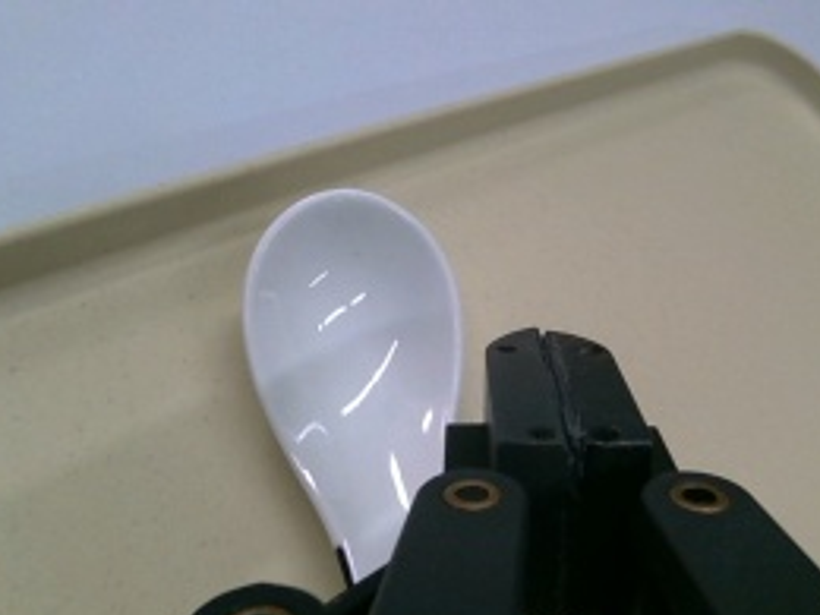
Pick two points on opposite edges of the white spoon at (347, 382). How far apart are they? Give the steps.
Real size ≈ 4.4 cm
Opposite edges: (266, 415), (462, 337)
Size in pixels = √((462 − 266)² + (415 − 337)²) = 211 px
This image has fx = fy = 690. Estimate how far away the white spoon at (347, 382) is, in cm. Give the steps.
Depth = focal length × real size / size in pixels = 690 × 4.4 / 211 = 14.4 cm
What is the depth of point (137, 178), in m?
0.15
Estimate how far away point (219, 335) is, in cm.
13.6
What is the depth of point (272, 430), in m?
0.13
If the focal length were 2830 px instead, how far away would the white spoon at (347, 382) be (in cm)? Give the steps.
Depth = focal length × real size / size in pixels = 2830 × 4.4 / 211 = 59.0 cm
